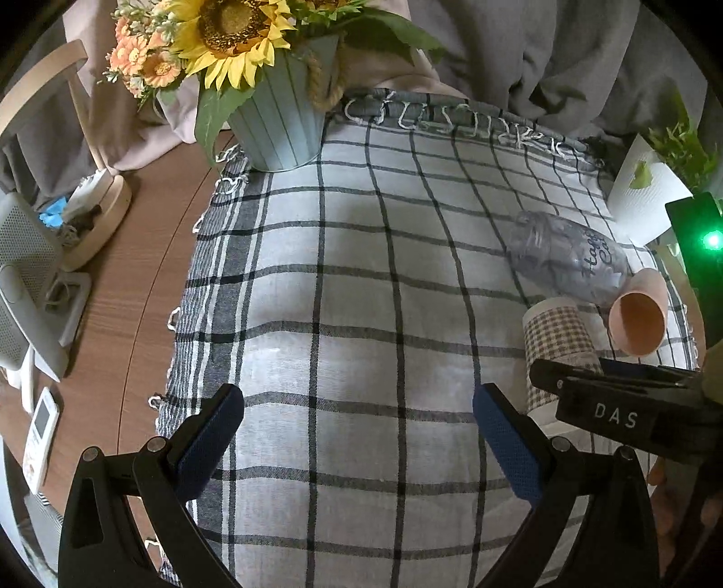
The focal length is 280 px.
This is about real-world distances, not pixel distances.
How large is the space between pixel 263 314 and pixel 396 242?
131mm

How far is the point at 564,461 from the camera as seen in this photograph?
5.3 centimetres

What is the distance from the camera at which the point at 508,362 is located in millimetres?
195

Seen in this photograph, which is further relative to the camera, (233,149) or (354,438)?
(233,149)

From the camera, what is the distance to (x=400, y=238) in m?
0.25

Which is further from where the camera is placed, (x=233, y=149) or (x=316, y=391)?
(x=233, y=149)

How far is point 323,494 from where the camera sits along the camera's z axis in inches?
6.06

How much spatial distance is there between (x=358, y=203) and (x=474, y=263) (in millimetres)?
127

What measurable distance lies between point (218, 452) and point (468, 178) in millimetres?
350

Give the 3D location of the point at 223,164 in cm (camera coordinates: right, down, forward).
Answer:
(-18.1, -19.2, 30.7)

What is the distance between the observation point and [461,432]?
6.79 inches

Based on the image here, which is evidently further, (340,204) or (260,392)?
(340,204)

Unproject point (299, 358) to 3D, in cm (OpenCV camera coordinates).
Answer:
(-4.2, 3.7, 19.5)

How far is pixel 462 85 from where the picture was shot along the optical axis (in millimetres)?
323

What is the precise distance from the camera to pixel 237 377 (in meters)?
0.19

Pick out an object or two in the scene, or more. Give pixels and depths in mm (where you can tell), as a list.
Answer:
- sunflower pot [280,127]: 234 mm
- cup [558,339]: 153 mm
- remote [41,434]

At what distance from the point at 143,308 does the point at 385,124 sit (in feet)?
1.29

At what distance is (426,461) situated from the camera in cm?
16.4
